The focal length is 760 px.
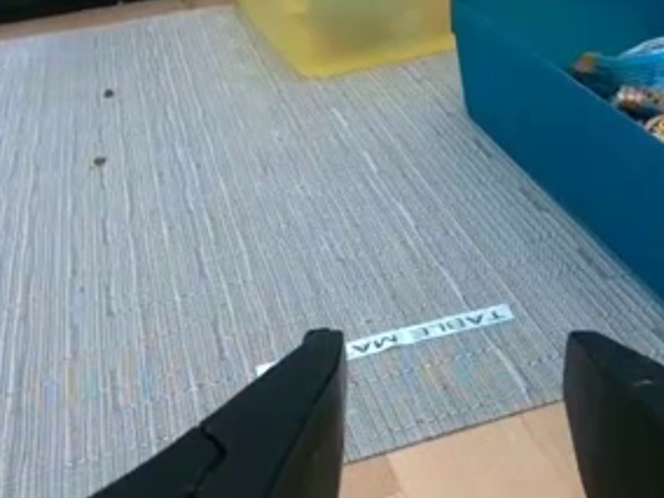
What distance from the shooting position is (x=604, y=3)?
1.420 ft

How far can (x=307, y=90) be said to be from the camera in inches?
18.99

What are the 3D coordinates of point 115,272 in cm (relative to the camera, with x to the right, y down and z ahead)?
(-9.4, 1.0, 34.2)

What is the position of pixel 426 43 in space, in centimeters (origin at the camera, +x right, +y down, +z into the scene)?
(6.5, -13.9, 50.9)

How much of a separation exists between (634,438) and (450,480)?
158mm

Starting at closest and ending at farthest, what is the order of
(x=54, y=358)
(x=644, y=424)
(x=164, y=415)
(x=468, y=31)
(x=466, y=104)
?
(x=644, y=424), (x=164, y=415), (x=54, y=358), (x=468, y=31), (x=466, y=104)

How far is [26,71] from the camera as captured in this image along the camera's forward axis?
555 millimetres

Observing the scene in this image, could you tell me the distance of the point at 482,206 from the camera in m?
0.354

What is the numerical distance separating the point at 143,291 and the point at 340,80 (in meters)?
0.224

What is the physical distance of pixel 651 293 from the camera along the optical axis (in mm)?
291

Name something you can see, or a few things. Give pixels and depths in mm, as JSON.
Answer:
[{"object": "small white label", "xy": [429, 333], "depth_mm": 287}]

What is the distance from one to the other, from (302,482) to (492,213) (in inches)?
11.31

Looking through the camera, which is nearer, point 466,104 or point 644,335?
point 644,335

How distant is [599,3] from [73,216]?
315 mm

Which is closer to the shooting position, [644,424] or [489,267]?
[644,424]

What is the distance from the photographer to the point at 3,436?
0.883 feet

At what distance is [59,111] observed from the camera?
0.494m

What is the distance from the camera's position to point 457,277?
0.313 m
